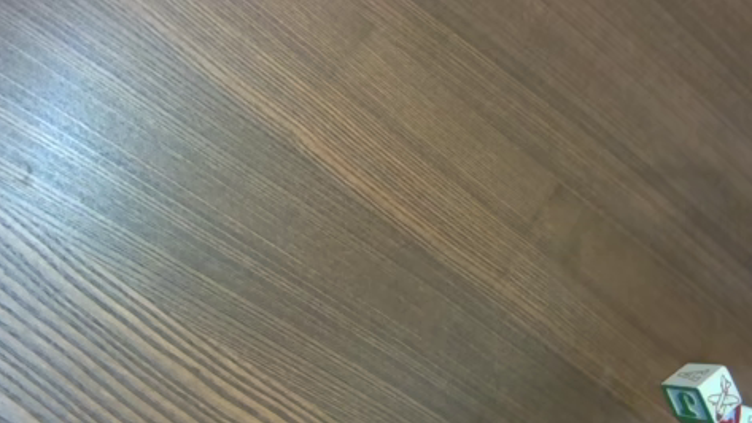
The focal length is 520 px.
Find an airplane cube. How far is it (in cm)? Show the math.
Position in the image: (700, 388)
Opposite edges: (687, 364), (716, 422)
Apparent size = √((716 - 687)² + (422 - 364)²) = 65 px
True size ≈ 4.4 cm
Depth = focal length · true size / apparent size = 520 · 4.4 / 65 = 35.2 cm
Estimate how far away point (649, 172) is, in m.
0.384
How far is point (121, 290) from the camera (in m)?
0.272
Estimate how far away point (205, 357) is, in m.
0.281
